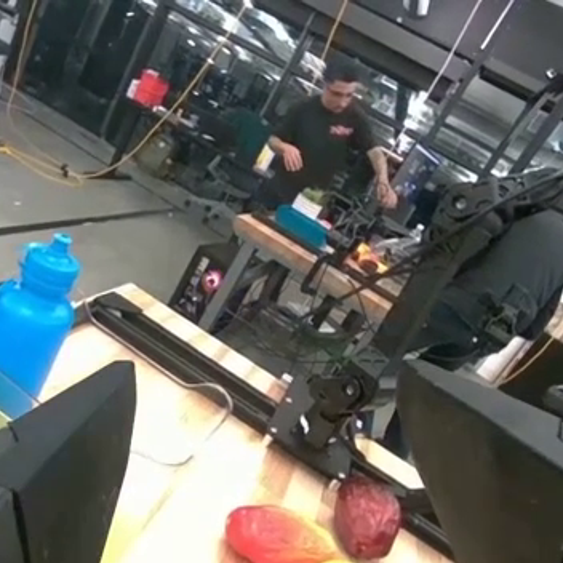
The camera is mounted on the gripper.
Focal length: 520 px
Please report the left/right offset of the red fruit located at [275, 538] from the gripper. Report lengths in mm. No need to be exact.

right: 36

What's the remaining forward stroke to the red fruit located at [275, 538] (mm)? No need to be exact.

292

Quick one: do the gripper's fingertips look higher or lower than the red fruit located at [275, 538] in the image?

higher

